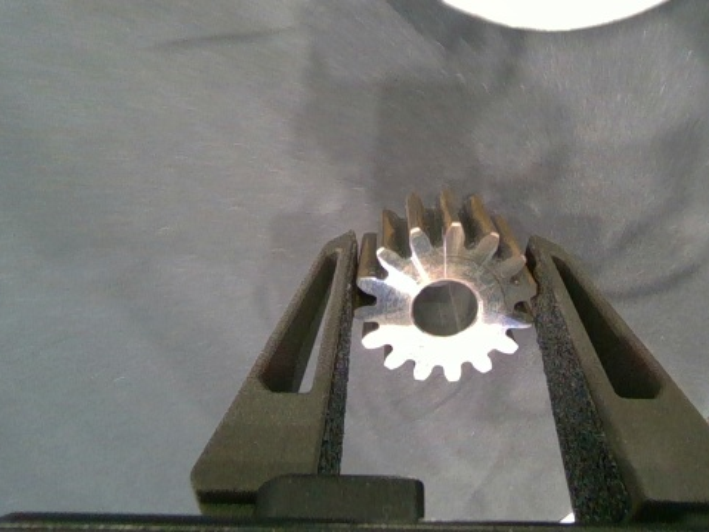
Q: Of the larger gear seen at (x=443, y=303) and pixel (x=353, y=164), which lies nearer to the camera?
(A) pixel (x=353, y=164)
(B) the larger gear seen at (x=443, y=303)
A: B
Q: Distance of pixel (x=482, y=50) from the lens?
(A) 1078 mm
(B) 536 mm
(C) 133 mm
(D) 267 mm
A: C
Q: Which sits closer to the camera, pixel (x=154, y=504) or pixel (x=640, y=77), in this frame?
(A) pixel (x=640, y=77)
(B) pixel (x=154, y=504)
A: A
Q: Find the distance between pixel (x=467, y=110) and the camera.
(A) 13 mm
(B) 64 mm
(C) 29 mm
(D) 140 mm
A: D
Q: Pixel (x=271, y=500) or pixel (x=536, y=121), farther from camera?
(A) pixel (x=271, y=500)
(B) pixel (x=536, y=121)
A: B
